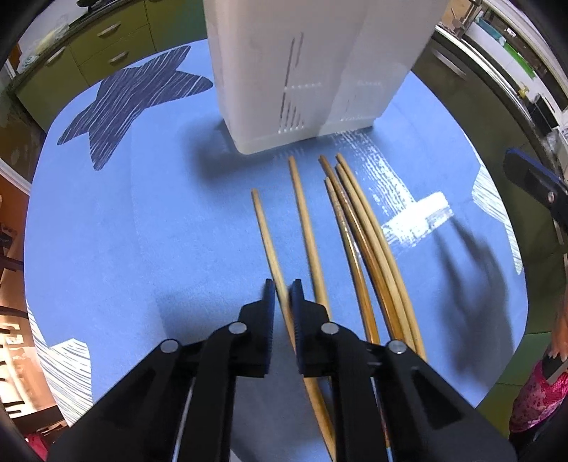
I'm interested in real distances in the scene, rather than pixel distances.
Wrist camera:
<question>Tell me the distance between point x=373, y=357 and point x=314, y=202.</question>
<answer>About 4.3 in.</answer>
<question>What distance separates point x=291, y=284 from the camera?</question>
<answer>Close to 5.2 in.</answer>
<question>Would you say point x=344, y=127 sits under 20 in away from the camera?</question>
<answer>Yes.</answer>
<question>How far does the camera sit from point x=373, y=357?</question>
<answer>Somewhere near 2.5 in.</answer>
